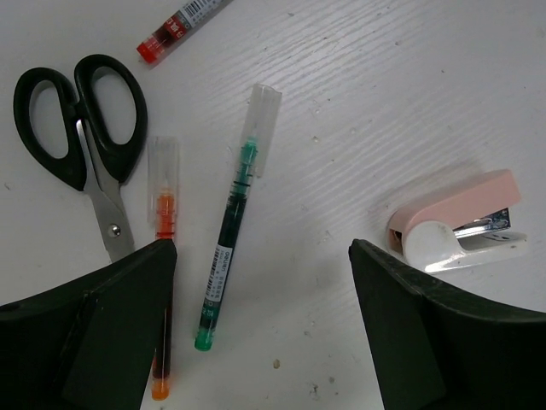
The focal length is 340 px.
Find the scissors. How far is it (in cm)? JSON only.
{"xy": [113, 161], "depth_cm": 16.7}
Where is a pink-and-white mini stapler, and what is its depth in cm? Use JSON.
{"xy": [440, 232], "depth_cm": 15.4}
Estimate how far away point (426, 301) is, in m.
0.079
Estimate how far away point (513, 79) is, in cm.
17.3
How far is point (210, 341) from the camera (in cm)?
17.8
